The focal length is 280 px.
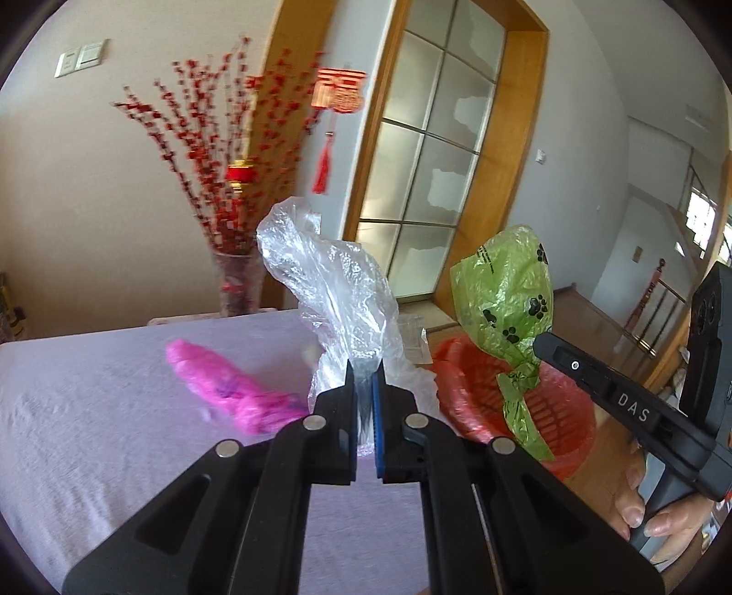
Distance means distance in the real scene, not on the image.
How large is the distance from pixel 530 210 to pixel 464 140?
0.646 metres

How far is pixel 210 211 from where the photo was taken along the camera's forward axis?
0.412m

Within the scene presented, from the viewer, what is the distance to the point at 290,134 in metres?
0.685

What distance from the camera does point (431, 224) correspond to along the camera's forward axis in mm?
1592

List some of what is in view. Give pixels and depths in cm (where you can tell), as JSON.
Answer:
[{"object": "clear plastic bag", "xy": [329, 283]}, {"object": "red basket", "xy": [567, 412], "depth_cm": 37.2}, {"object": "wooden-framed frosted glass door", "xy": [430, 183]}, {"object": "lilac tablecloth", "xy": [92, 412]}, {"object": "green bag", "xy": [503, 293], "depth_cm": 17.6}, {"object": "pink bag", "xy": [228, 388], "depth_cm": 21.5}]

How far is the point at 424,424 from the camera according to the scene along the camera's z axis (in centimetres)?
7.6

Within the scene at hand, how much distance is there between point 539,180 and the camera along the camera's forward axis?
1.441 metres

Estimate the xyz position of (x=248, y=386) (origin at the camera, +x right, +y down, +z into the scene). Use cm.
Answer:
(-10.3, 7.8, 22.8)

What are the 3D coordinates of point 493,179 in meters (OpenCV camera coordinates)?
(0.751, -0.696, 1.400)

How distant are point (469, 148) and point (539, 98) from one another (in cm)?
56.3

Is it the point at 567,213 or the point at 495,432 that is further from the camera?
the point at 567,213

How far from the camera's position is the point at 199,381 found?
21.3 centimetres

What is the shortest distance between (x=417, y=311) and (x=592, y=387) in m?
1.728

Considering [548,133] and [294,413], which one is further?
[548,133]

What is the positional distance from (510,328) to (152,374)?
362 mm

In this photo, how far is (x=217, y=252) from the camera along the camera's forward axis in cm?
46.7

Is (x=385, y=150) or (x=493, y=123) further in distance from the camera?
(x=493, y=123)

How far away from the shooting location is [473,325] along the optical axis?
0.640 feet
